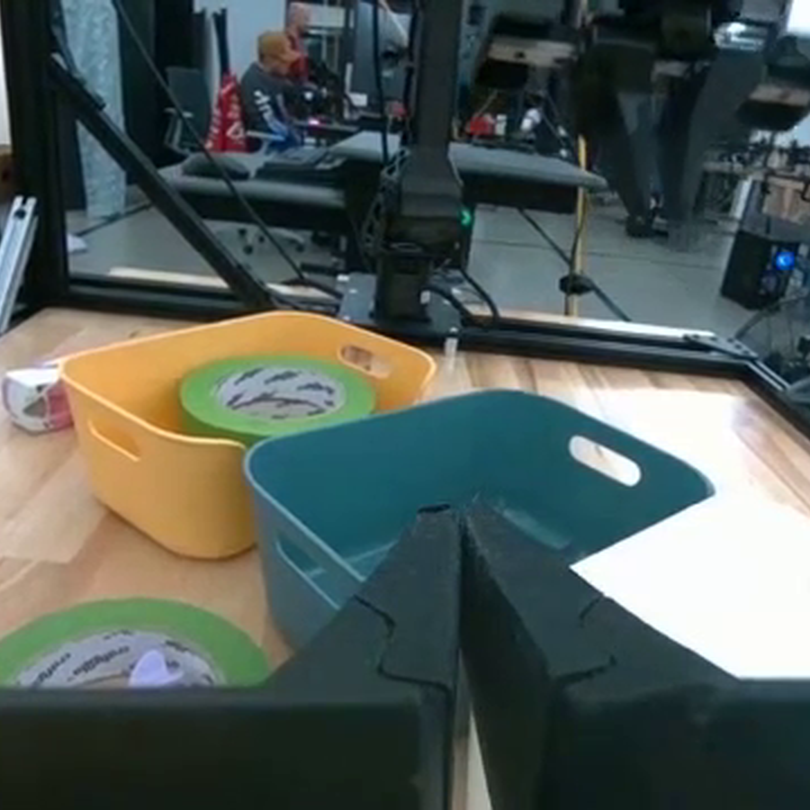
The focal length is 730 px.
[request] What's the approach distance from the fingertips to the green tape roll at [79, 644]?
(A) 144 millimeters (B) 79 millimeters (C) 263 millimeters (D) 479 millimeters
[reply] A
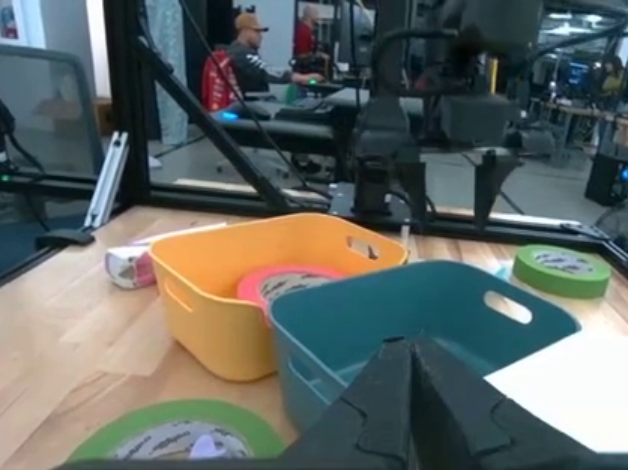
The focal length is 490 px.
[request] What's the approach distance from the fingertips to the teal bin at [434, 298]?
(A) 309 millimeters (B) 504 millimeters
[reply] A
